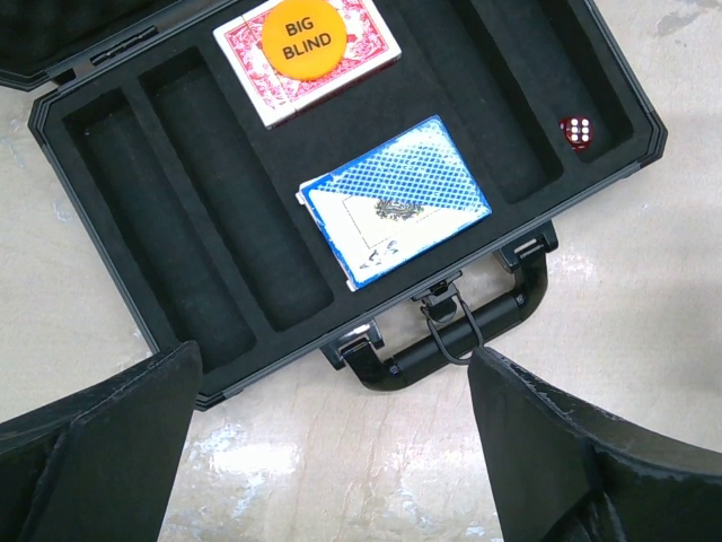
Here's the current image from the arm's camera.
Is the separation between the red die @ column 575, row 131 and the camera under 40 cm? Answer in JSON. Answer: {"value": true}
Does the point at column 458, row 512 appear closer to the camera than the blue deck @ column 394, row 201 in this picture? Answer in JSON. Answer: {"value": false}
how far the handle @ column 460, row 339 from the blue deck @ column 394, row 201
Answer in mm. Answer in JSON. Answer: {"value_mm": 103}
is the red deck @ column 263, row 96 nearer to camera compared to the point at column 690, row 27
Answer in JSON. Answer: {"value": true}
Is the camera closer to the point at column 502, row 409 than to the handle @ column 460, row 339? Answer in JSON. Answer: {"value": true}
